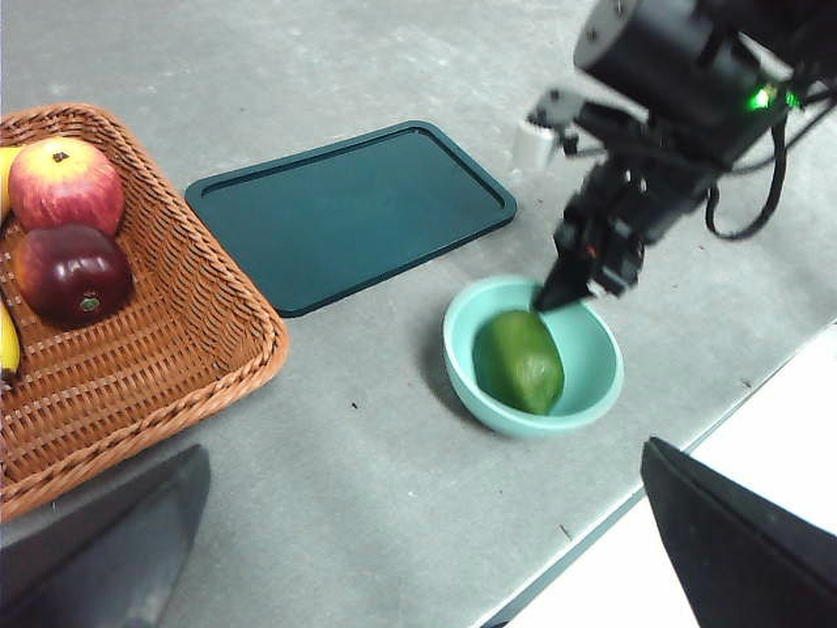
- To tow the wicker basket located at (171, 329) toward the nearer side edge of the picture, do you pull it right?
= no
- Suppose someone pokes the wicker basket located at (171, 329) so it slides right in the picture; does it go away from the centre or toward the centre of the frame?
= toward the centre
- If the gripper closed right now aiming at the avocado located at (523, 360), on which side of the avocado located at (523, 360), from the camera's view, would the gripper close, right or left?
= left
